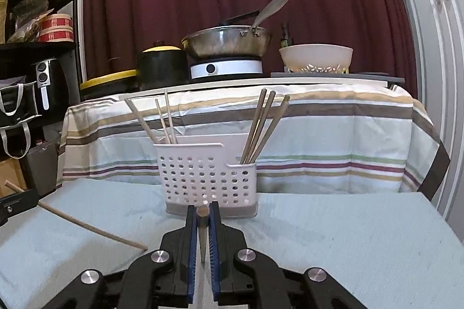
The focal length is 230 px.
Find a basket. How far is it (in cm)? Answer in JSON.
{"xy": [200, 170], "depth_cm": 39.5}
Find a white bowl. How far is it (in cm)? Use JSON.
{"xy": [301, 58], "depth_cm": 52.8}
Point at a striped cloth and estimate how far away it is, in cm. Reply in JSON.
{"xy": [340, 138], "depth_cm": 46.6}
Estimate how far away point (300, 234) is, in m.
0.327
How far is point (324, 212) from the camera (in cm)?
37.1
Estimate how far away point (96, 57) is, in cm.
117.3
